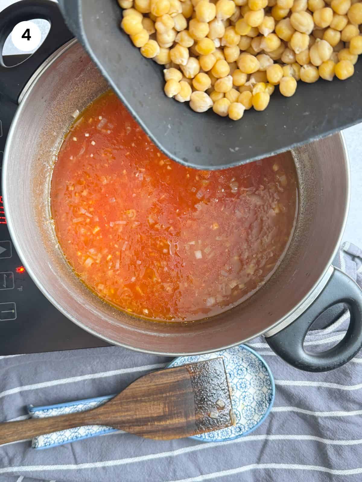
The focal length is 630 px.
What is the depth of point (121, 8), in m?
0.461
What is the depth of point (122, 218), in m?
0.545
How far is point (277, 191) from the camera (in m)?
0.556
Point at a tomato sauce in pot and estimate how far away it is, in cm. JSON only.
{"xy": [166, 219], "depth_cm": 54.5}
